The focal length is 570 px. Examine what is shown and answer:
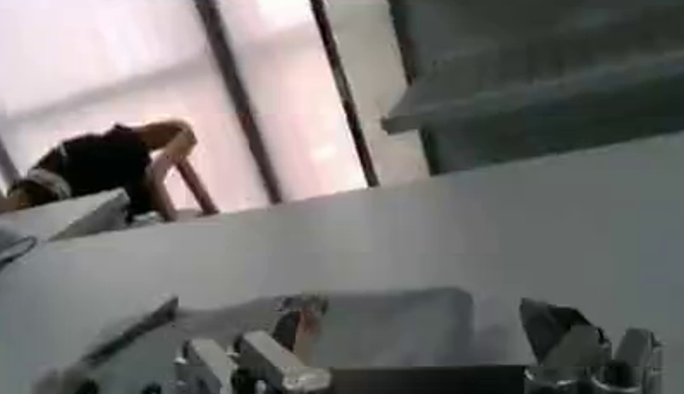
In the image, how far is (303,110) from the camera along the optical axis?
1.940 metres

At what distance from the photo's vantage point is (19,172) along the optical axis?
2.581 metres

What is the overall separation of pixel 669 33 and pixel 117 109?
1.901 m

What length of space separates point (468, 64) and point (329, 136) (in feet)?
2.280

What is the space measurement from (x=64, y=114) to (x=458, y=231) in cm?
224.7

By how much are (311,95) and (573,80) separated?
3.423ft

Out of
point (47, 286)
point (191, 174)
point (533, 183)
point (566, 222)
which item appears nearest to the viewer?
point (566, 222)

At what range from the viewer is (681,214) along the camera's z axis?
0.377m

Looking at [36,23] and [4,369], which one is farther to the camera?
[36,23]

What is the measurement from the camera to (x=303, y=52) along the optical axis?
184.8 cm

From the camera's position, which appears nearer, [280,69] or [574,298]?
[574,298]

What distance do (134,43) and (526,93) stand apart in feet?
5.061

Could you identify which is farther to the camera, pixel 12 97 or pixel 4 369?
pixel 12 97

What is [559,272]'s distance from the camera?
364 millimetres

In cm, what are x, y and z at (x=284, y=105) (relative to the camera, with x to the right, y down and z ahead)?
(-18.8, -30.7, 195.7)

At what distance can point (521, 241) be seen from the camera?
0.417 meters

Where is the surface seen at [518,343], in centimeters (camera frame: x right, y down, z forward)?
(10.1, 8.3, 31.5)

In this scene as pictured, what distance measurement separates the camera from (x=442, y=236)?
470mm

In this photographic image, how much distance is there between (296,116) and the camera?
1.959 m

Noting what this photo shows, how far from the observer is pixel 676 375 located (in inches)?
9.98

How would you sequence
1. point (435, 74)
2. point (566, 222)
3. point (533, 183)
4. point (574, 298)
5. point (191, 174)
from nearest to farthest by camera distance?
point (574, 298)
point (566, 222)
point (533, 183)
point (435, 74)
point (191, 174)

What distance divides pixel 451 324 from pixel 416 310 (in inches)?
1.08

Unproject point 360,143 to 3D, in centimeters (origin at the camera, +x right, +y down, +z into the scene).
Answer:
(3.8, -10.3, 110.7)
